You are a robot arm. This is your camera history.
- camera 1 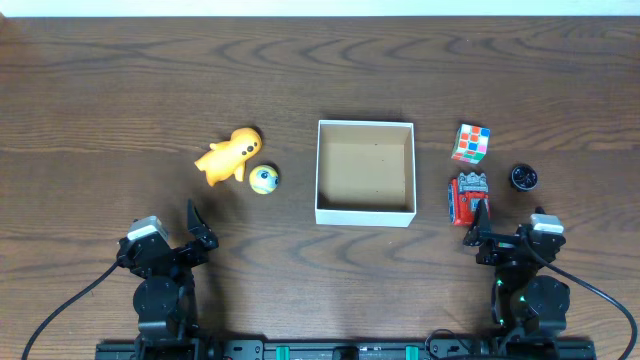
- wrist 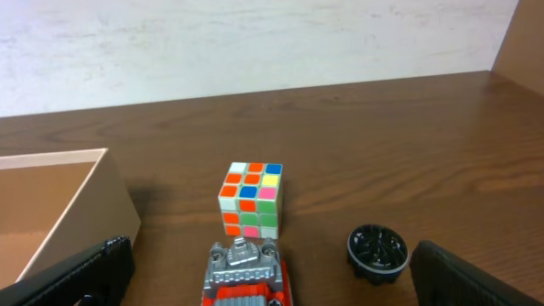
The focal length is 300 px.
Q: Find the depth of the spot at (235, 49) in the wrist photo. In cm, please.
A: Roughly 56.0 centimeters from the viewpoint.
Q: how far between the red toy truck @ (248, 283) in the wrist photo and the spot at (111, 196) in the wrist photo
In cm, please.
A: Around 15.0 centimeters, point to point.
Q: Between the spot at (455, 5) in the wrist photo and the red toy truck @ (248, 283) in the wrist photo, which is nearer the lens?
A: That's the red toy truck @ (248, 283) in the wrist photo.
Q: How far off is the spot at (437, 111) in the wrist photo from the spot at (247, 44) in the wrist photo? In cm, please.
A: Straight line: 35.5 centimeters.
